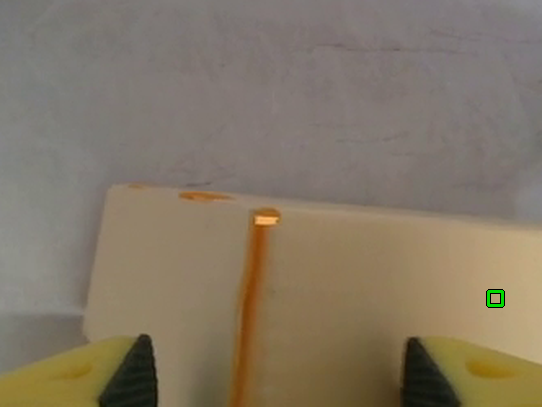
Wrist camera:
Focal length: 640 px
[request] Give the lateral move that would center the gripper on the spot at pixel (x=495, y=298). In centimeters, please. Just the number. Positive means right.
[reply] 3.7
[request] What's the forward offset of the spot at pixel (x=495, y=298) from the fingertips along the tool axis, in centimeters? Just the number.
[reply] 1.7
